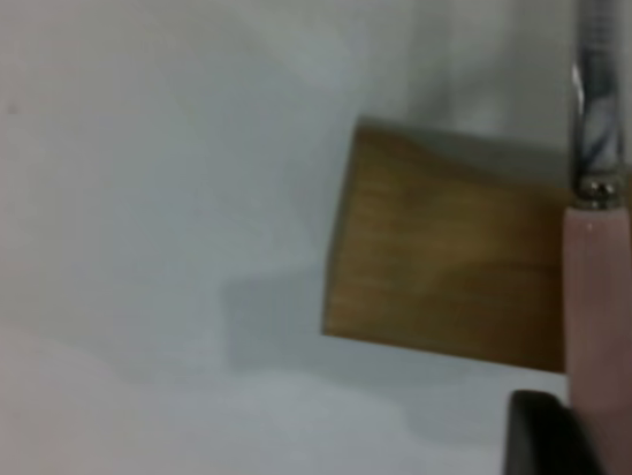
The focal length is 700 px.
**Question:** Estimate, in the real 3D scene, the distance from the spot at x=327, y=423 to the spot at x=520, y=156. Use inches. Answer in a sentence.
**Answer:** Measured point to point, the spot at x=327, y=423 and the spot at x=520, y=156 are 3.5 inches apart.

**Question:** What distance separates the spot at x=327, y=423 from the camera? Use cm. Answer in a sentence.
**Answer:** The spot at x=327, y=423 lies at roughly 19.4 centimeters from the camera.

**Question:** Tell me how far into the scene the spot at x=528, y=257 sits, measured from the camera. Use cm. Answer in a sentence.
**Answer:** Looking through the camera, the spot at x=528, y=257 is about 13.8 centimeters away.

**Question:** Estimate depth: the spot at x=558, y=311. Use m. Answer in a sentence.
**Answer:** Along the camera's viewing axis, the spot at x=558, y=311 is 0.138 meters out.

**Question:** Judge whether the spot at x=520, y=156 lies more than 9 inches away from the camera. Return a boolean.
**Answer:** False

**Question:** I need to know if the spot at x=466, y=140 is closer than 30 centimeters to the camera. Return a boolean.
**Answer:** True

